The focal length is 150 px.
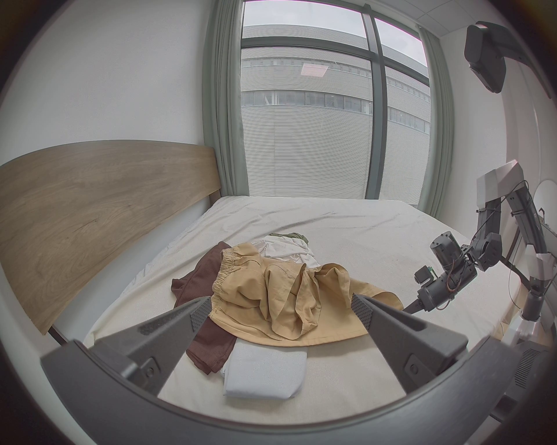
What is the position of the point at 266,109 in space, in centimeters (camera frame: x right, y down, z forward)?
(-10.8, -107.3, 121.2)

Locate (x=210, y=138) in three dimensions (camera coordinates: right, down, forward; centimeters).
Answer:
(-60.7, -75.6, 117.2)

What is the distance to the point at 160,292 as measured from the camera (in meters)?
0.363

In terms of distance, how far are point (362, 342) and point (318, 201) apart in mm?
1117

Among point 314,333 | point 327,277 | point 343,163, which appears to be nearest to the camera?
point 314,333

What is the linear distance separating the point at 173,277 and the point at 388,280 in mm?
736

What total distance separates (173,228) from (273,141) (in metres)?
1.145

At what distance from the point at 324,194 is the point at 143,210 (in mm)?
1500

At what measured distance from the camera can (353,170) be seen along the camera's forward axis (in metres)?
1.457

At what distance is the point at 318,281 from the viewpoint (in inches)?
14.76

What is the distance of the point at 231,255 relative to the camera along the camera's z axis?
36.9 cm

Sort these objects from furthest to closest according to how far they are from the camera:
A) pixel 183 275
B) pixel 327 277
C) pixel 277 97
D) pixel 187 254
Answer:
1. pixel 277 97
2. pixel 187 254
3. pixel 183 275
4. pixel 327 277

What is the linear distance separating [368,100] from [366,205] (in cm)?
115.3

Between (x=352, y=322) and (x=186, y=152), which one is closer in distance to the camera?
(x=352, y=322)

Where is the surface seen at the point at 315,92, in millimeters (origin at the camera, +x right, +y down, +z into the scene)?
(359, -1251, 1146)

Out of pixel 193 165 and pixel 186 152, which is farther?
pixel 193 165

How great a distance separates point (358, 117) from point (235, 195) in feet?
4.897

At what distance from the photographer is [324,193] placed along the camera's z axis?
1533mm

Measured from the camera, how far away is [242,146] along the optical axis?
1.229 meters

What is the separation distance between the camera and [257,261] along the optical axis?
1.127 feet

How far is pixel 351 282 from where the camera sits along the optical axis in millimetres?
323

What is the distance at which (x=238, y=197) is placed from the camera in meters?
1.346

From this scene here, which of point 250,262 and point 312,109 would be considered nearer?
point 250,262
